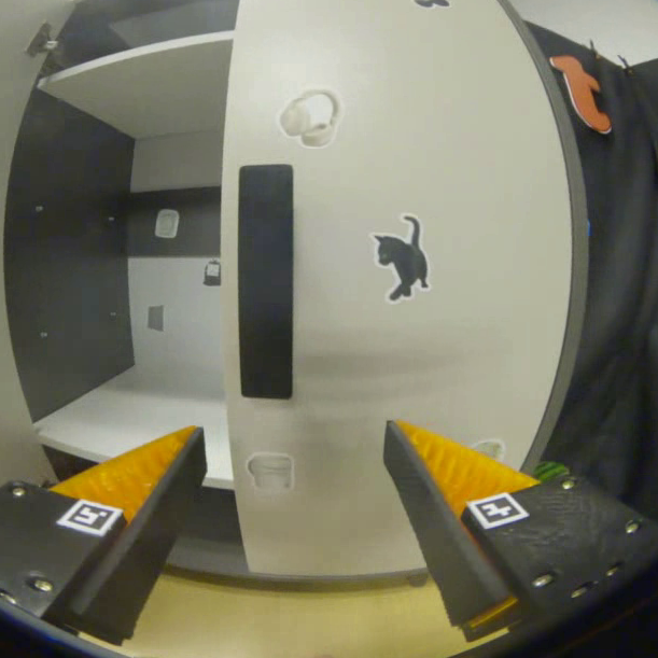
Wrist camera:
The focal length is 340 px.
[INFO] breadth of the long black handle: 28 mm.
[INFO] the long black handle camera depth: 169 mm.
